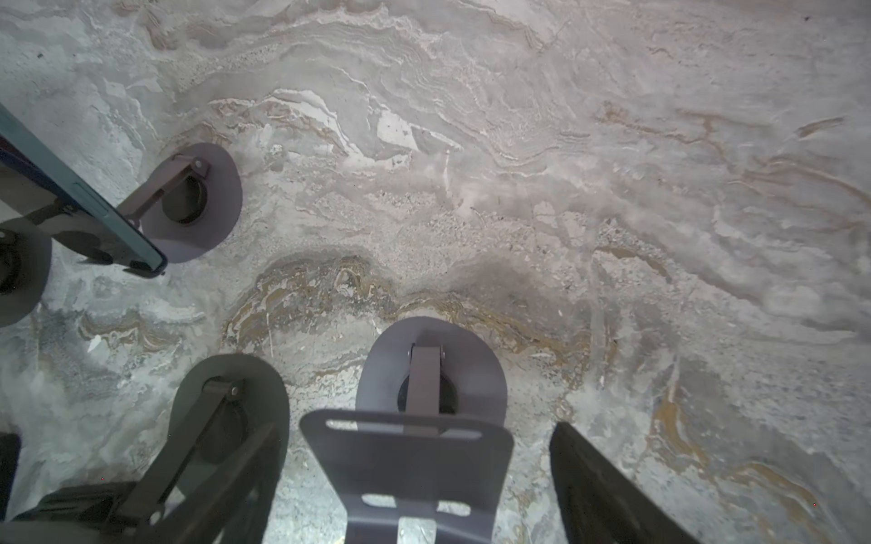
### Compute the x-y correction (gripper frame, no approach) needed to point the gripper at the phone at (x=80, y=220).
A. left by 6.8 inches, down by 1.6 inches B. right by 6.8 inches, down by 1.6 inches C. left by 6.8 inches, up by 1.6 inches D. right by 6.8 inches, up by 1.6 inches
C.

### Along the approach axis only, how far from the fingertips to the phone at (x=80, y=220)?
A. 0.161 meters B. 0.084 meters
B.

